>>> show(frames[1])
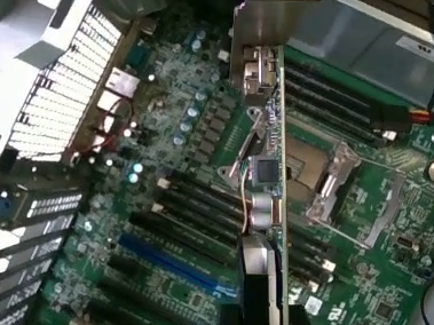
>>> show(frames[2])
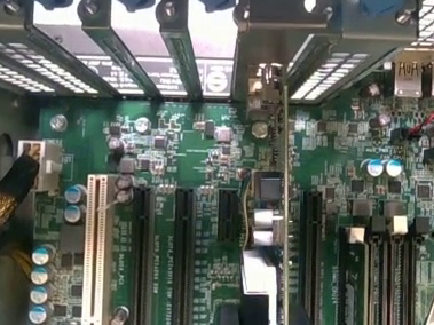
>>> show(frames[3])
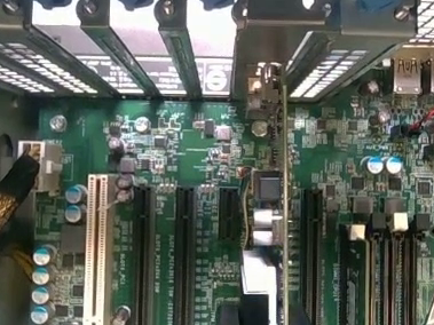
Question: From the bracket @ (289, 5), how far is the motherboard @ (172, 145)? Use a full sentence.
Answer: The bracket @ (289, 5) and the motherboard @ (172, 145) sit about 12.3 centimeters from each other.

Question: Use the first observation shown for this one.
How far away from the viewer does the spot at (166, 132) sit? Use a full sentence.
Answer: Seen from the camera, the spot at (166, 132) lies at a depth of 38.4 centimeters.

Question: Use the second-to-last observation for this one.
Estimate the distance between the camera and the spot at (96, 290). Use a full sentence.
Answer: Seen from the camera, the spot at (96, 290) lies at a depth of 21.3 centimeters.

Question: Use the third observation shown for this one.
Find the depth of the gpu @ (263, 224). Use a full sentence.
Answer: The z-distance from the camera to the gpu @ (263, 224) is 15.1 centimeters.

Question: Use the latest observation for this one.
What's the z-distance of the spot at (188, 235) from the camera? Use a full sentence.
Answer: From the lens, the spot at (188, 235) is about 22.4 centimeters away.

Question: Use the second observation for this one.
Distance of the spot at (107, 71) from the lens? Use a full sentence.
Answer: The spot at (107, 71) lies at roughly 17.2 centimeters from the camera.

